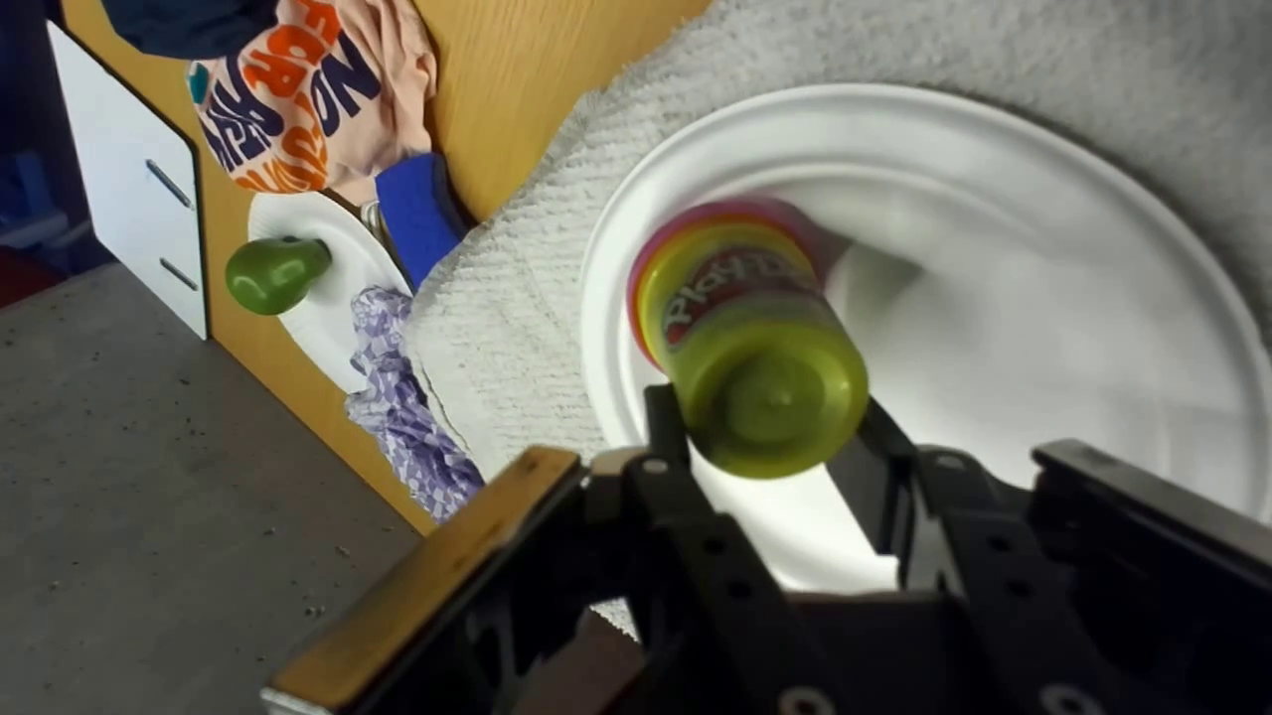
Q1. What gripper opening do I need for the bottle located at (750, 333), in cm?
A1. ~3.5 centimetres

Q2. Find which of the white plate located at (1052, 377) and the bottle located at (750, 333) lies farther from the camera.
A2. The white plate

